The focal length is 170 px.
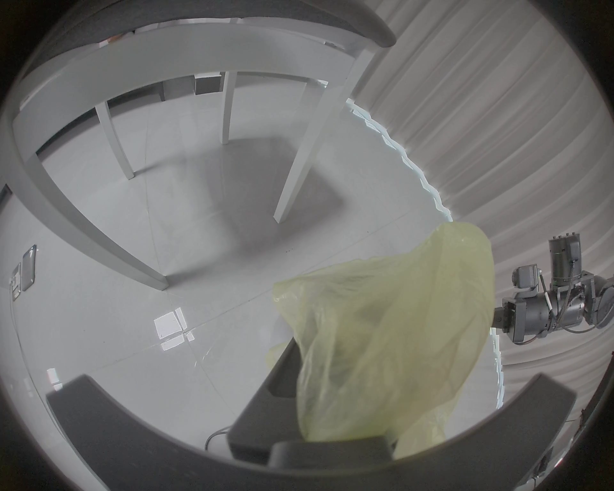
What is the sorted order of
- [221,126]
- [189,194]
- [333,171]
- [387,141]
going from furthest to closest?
[387,141]
[333,171]
[221,126]
[189,194]

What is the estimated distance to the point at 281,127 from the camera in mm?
643

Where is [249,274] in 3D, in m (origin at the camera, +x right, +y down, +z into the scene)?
(-0.133, 0.066, 0.370)

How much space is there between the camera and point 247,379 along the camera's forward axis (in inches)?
10.97

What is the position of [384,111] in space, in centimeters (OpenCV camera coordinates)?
(61.4, -105.9, 100.2)

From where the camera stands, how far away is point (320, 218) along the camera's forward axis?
1.678 ft

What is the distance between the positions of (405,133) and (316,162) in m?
0.941

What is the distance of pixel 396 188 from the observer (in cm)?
79.2

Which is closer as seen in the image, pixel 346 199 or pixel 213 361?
pixel 213 361

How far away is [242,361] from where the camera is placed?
29.1 centimetres

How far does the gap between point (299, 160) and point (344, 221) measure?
0.312m

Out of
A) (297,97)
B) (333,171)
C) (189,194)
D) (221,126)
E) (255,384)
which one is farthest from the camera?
(297,97)

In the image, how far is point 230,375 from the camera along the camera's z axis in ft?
0.885

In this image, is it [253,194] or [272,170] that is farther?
[272,170]

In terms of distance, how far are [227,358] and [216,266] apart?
0.204 metres

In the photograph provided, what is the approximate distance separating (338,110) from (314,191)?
36.0 cm

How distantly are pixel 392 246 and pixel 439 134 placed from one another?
0.950 meters

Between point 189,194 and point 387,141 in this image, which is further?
point 387,141

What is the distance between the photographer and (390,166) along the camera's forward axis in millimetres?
885

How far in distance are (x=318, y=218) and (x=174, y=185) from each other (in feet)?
1.444

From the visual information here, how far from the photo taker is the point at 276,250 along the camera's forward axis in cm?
41.8

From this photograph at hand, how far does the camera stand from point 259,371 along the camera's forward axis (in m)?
0.294

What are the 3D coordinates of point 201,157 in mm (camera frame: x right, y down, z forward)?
(-339, -289, 441)
